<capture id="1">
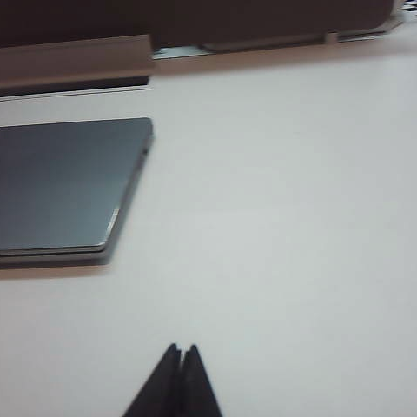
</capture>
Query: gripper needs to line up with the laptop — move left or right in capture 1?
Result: Left.
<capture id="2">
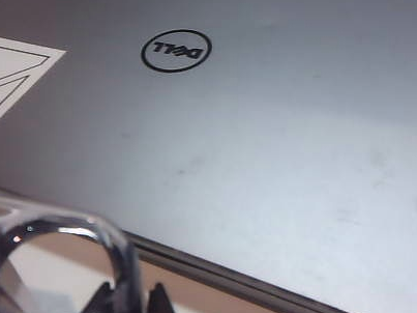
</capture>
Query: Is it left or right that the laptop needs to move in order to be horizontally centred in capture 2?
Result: Left.
